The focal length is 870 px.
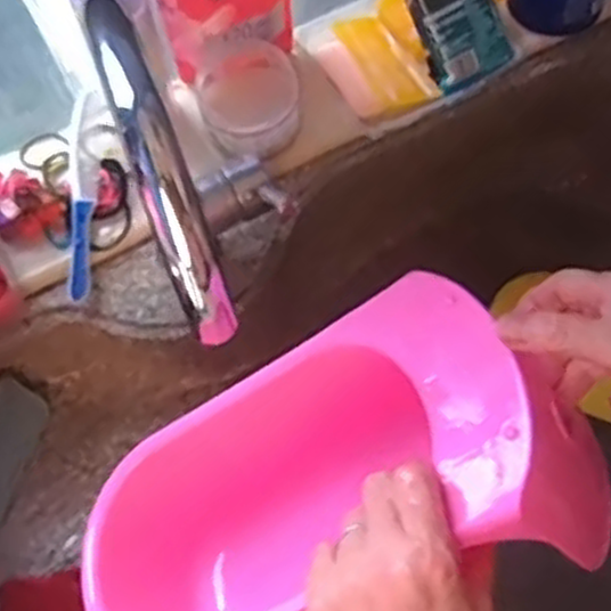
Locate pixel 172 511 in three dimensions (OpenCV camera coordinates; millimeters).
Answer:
(-80, 124, 534)

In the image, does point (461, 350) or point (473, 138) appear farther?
point (473, 138)

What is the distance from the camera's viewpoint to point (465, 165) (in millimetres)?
866

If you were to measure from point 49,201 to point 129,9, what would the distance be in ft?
0.556

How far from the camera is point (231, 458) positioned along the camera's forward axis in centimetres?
53.7

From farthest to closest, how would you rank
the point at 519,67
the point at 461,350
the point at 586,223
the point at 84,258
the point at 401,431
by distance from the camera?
the point at 586,223, the point at 519,67, the point at 84,258, the point at 401,431, the point at 461,350

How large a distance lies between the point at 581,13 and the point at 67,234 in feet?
1.592

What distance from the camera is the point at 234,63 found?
0.748 meters

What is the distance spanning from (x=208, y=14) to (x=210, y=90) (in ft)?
0.239

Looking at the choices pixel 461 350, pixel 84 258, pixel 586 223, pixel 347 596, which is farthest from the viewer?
pixel 586 223

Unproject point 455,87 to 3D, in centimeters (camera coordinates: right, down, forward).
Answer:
(13.1, -19.0, 75.5)

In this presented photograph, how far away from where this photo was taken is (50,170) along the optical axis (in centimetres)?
74.6

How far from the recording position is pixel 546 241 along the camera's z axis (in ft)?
2.956

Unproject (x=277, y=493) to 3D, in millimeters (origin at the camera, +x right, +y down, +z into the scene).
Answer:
(-17, 117, 546)

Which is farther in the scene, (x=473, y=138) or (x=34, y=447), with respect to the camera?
(x=473, y=138)

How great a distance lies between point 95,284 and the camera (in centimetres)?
71.3

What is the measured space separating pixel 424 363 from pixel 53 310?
35.3 centimetres

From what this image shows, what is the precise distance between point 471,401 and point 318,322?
1.406ft

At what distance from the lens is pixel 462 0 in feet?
2.420

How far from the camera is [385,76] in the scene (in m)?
0.761

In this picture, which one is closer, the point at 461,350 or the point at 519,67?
the point at 461,350

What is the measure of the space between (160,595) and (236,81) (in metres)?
0.434

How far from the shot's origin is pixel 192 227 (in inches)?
15.55
